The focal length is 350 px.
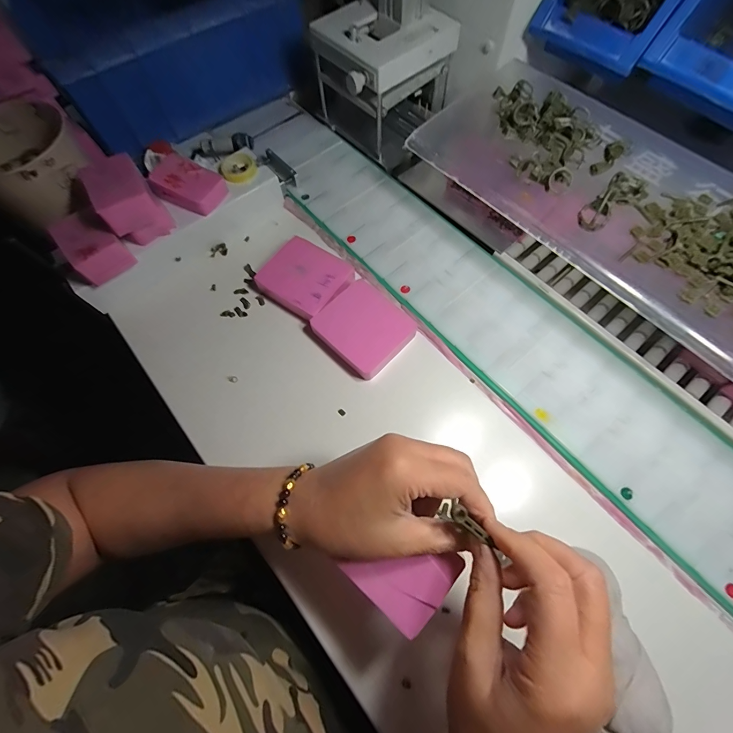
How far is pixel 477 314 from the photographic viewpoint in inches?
14.94

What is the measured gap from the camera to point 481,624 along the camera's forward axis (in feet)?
0.60

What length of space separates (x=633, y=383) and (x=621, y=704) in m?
0.26

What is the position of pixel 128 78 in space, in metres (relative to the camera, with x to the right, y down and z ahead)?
(-0.288, -0.349, 0.426)

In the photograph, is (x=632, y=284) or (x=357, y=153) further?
(x=357, y=153)

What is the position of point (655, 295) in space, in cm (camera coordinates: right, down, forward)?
(23.1, -5.7, 28.1)

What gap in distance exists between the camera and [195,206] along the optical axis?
395mm

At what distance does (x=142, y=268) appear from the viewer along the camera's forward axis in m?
0.40

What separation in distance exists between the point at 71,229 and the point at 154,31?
25.3 cm

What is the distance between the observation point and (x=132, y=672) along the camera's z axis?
0.18m

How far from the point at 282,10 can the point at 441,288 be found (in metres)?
0.43

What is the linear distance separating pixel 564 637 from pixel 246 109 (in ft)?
2.27

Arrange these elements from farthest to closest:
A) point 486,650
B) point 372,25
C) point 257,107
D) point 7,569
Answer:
1. point 257,107
2. point 372,25
3. point 7,569
4. point 486,650

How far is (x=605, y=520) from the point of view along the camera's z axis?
31.2cm

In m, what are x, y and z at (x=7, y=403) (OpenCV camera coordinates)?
(-0.671, 0.069, 0.658)

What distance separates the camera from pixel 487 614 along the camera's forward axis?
7.30 inches

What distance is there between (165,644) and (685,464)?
423 mm

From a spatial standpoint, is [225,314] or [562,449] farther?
[225,314]

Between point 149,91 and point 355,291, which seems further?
point 149,91

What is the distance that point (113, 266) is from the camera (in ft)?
1.21

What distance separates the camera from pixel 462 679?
6.91 inches

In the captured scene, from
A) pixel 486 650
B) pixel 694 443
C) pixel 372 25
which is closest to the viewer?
pixel 486 650

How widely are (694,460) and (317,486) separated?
340 mm
